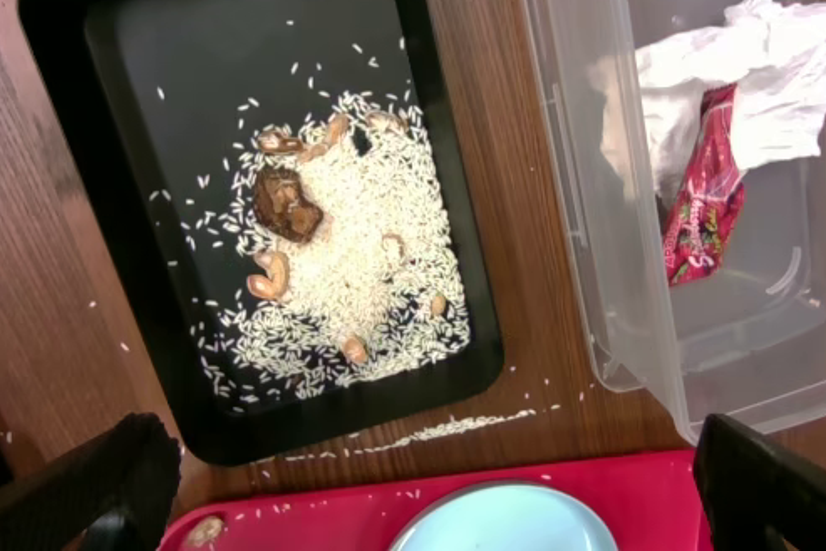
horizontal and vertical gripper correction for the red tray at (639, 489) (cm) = right: 15.2, down: 26.7
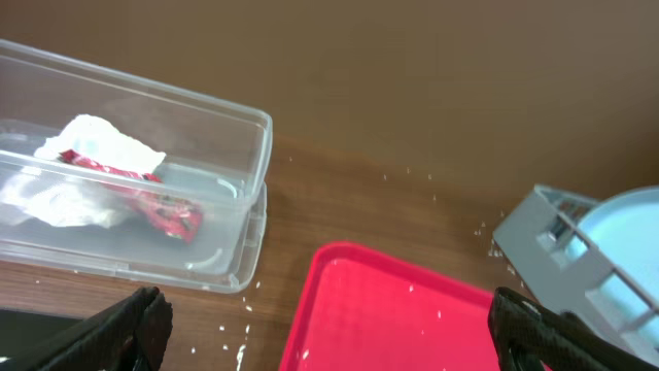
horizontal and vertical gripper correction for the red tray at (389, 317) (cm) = right: 6.1, down: 19.8
